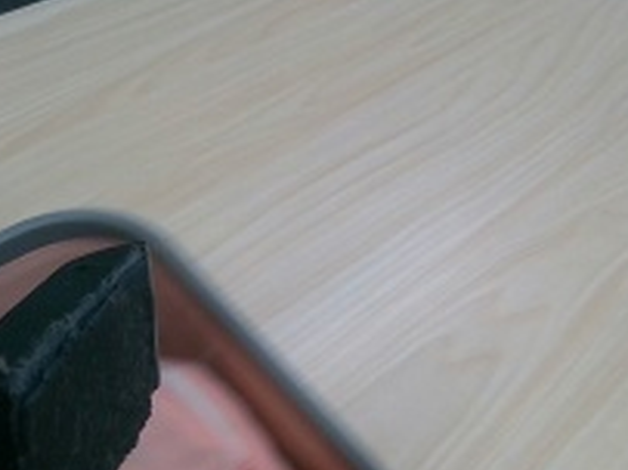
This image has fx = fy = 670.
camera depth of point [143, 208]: 13.7 inches
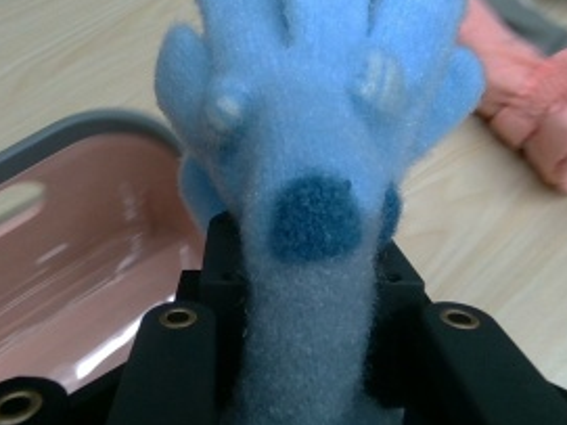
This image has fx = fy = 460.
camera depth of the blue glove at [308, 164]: 3.0 inches
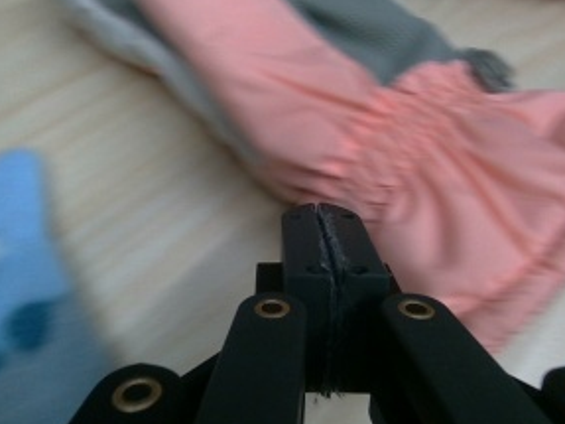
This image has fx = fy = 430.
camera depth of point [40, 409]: 4.4 inches
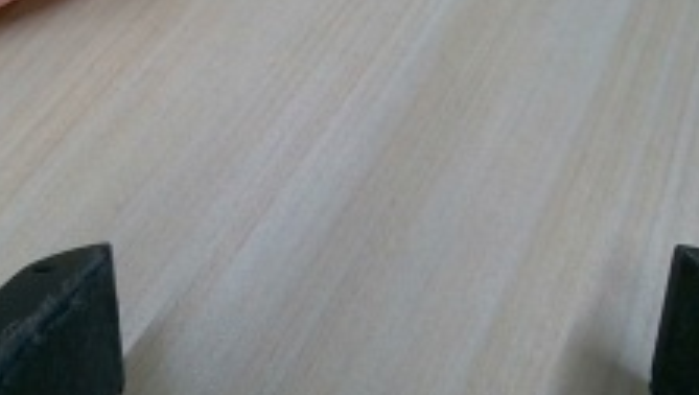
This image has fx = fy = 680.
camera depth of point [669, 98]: 5.3 inches
